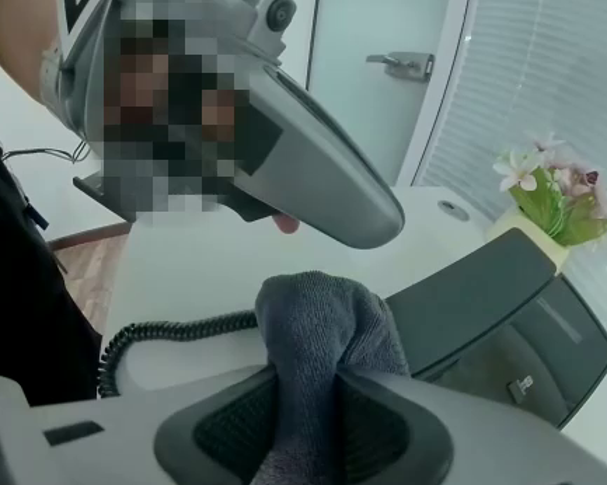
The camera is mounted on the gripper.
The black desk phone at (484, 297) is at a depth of 4.0 inches.
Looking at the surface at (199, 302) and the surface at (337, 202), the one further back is the surface at (199, 302).
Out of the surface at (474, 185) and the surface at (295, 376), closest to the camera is the surface at (295, 376).
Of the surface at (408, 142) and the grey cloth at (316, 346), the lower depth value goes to the grey cloth at (316, 346).
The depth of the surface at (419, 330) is 4.1 inches.
